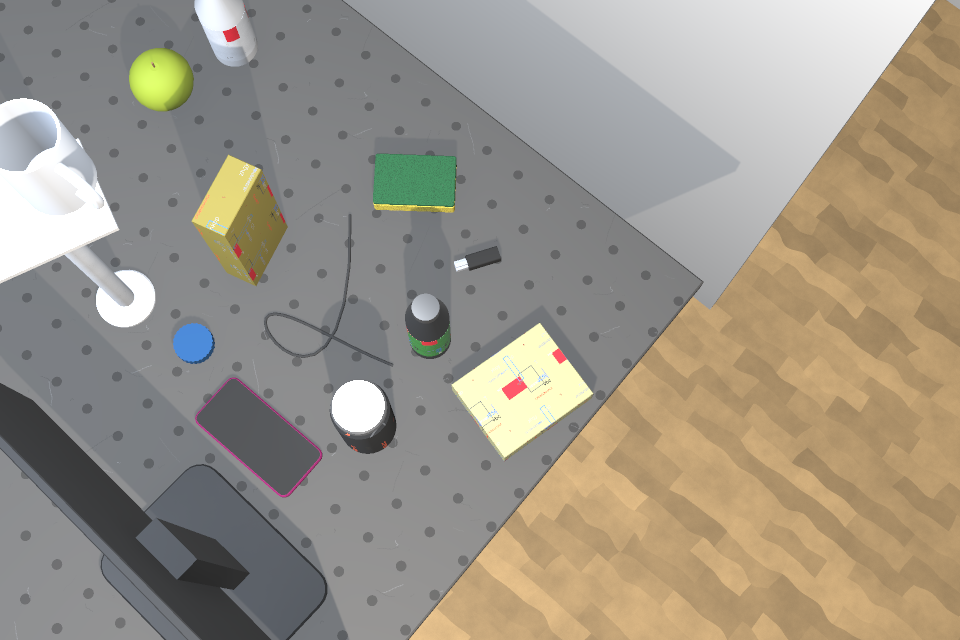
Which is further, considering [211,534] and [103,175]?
[103,175]

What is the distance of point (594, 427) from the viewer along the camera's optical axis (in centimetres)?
232.9

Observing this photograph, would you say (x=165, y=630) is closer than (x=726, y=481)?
Yes

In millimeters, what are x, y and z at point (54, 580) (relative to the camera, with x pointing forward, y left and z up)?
(1381, 480, -294)

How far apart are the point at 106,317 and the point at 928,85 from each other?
70.39 inches

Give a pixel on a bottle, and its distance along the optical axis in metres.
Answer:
[428,326], 1.329 metres

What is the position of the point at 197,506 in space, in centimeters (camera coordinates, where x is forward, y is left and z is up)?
(139.3, 32.1, -21.2)

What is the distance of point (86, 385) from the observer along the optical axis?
1437 millimetres

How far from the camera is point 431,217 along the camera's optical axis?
4.890 ft

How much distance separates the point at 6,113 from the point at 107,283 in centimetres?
31.8

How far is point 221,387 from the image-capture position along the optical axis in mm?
1429

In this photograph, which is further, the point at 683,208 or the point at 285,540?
the point at 683,208

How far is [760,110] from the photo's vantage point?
5.364ft

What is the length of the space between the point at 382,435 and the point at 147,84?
20.26 inches

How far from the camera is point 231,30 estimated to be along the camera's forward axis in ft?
4.767

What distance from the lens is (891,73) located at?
2514 mm

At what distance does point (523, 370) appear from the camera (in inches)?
55.53

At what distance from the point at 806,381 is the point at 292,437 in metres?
1.262
